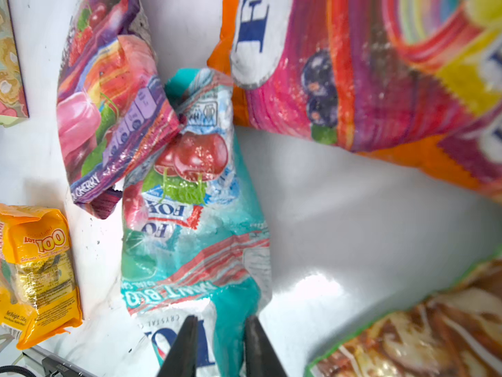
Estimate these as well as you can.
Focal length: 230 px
1. Determine whether the green packet at pixel (x=462, y=354) is within 20 centimetres of the end-effector fingertips.
yes
2. Distance from the end of the fingers to the bag at pixel (x=423, y=85), please.
I estimate 10.1 centimetres.
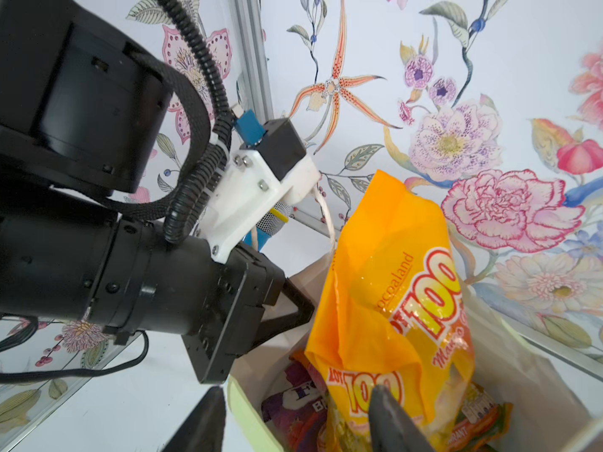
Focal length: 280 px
3. Determine whether the orange snack packet at pixel (x=390, y=335) is within 4.9 centimetres of the end-effector fingertips.
no
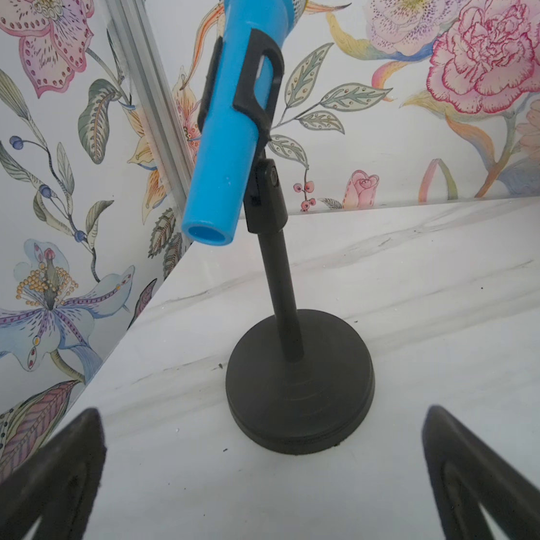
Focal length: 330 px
4. Determine whether the round black stand at pixel (x=299, y=405) is within 40 centimetres of the end-effector fingertips.
yes
